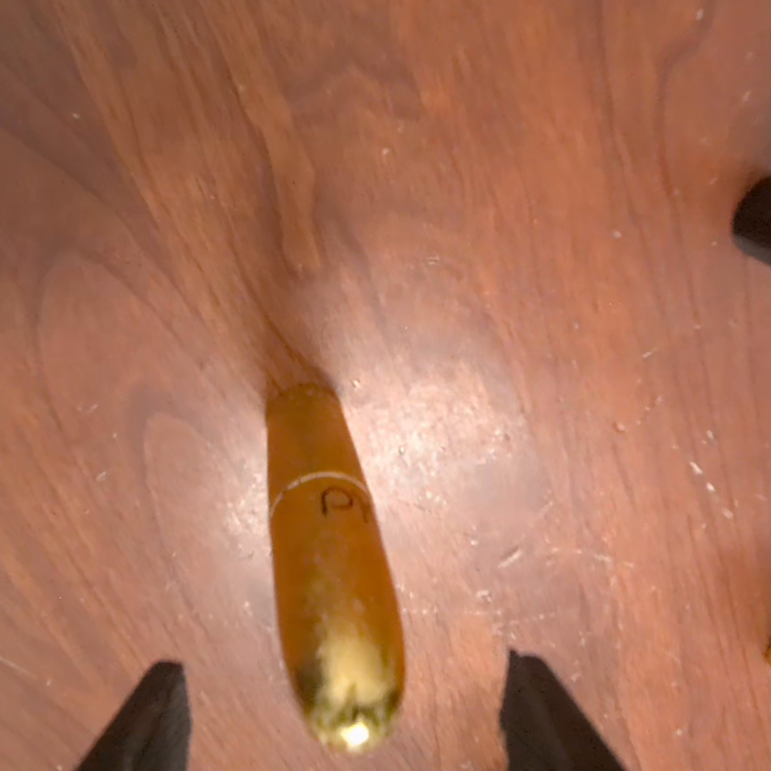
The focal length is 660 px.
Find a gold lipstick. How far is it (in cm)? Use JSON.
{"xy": [332, 569], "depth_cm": 10.1}
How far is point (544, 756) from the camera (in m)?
0.074
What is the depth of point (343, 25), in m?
0.126
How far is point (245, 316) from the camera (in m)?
0.143
